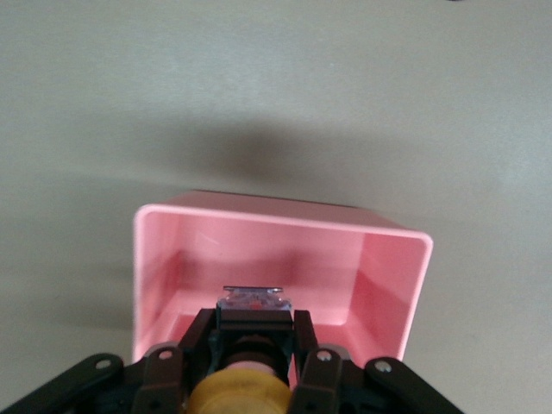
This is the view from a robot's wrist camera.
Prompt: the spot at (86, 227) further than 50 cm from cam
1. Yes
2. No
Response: 2

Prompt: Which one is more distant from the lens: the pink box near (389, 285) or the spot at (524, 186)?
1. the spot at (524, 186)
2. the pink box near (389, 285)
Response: 1

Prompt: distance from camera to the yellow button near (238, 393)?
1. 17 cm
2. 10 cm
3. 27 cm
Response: 2

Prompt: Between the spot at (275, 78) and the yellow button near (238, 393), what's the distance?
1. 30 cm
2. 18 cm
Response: 2

